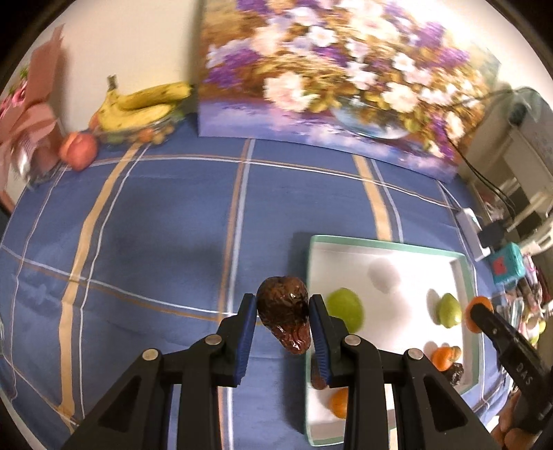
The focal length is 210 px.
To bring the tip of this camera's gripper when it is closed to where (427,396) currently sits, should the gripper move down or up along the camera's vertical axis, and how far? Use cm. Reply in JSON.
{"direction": "down", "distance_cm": 1.7}

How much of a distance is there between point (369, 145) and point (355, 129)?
45mm

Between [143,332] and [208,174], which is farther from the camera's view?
[208,174]

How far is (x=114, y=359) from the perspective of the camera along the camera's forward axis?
0.161 m

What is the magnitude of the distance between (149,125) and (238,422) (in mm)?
453

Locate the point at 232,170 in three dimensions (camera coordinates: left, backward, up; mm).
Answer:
(71, -302, 110)

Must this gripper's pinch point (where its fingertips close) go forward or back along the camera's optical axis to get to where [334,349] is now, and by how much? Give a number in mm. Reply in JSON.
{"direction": "back", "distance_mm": 55}

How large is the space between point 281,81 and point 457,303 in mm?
434

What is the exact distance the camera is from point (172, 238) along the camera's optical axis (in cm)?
24.0

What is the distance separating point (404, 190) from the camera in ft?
1.144

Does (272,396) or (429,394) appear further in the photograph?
(272,396)

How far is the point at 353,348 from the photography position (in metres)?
0.075

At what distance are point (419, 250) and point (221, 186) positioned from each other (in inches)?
11.94

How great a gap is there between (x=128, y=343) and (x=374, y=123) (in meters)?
0.503

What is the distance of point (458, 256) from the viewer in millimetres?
275

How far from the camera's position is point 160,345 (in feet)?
0.602

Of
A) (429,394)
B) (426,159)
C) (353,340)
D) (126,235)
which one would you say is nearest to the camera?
(429,394)

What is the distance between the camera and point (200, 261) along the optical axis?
23.5 cm

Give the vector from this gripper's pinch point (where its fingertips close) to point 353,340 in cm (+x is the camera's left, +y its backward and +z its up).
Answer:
(-3.2, 5.1, -0.6)

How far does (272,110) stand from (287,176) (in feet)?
0.418

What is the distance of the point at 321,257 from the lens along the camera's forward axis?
10.14 inches

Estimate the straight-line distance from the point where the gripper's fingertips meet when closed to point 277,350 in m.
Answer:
0.107

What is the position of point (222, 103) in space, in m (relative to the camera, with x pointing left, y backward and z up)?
(0.096, -0.293, 0.238)

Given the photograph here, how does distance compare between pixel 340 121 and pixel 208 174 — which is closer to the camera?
pixel 208 174

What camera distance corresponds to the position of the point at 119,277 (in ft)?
0.675

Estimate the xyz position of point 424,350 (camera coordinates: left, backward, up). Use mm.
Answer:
(-201, -216, -148)

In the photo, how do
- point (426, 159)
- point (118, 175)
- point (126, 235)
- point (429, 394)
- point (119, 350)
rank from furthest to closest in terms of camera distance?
1. point (426, 159)
2. point (118, 175)
3. point (126, 235)
4. point (119, 350)
5. point (429, 394)
